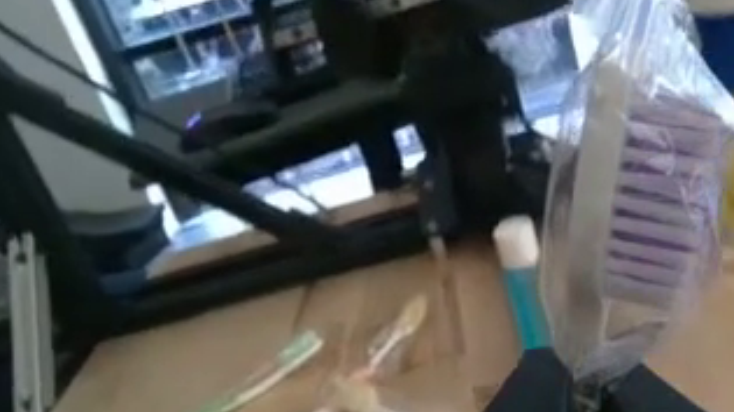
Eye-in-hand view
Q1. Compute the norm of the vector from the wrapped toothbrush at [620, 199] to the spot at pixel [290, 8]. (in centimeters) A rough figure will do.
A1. 41

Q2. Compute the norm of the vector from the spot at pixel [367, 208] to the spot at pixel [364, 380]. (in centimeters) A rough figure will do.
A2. 32

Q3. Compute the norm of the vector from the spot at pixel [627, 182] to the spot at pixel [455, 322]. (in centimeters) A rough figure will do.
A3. 45

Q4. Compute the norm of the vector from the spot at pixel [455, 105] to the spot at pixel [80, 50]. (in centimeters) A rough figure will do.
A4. 307

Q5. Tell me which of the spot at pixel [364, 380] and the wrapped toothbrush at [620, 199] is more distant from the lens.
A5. spot at pixel [364, 380]

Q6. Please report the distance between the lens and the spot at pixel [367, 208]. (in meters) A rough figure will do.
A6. 0.79

